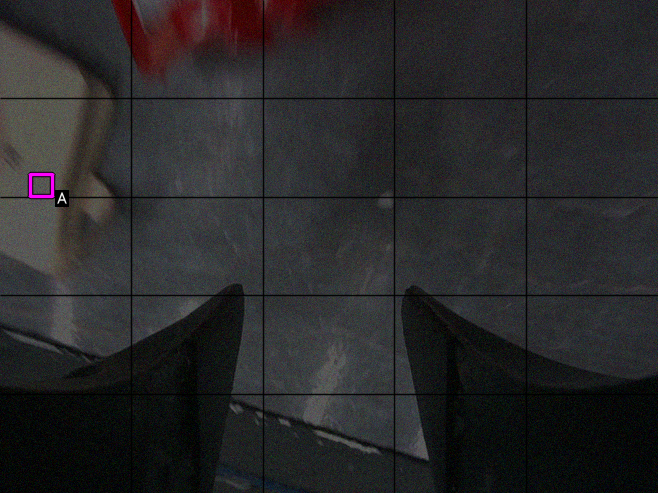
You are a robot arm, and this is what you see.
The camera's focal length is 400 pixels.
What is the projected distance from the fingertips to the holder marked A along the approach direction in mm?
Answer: 58 millimetres.
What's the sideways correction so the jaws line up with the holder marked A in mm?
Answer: 128 millimetres left.
